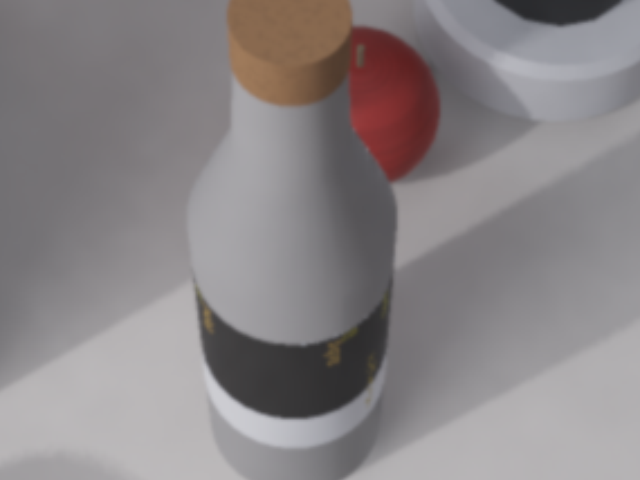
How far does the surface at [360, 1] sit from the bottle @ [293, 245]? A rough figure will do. The estimated distance from the surface at [360, 1] to the bottle @ [293, 245] is 0.26 m.
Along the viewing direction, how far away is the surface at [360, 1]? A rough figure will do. The camera sees the surface at [360, 1] at a depth of 0.73 m.
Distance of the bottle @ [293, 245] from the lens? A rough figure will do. The distance between the lens and the bottle @ [293, 245] is 0.49 m.
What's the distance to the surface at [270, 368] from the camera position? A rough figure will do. Relative to the camera, the surface at [270, 368] sits at a depth of 0.54 m.
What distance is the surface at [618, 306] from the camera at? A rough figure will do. The surface at [618, 306] lies at roughly 0.66 m from the camera.
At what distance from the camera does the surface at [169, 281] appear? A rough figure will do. In this image, the depth of the surface at [169, 281] is roughly 0.66 m.
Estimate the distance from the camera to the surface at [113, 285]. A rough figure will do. From where the picture was taken, the surface at [113, 285] is about 0.66 m away.
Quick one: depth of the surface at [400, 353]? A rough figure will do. The surface at [400, 353] has a depth from the camera of 0.65 m.
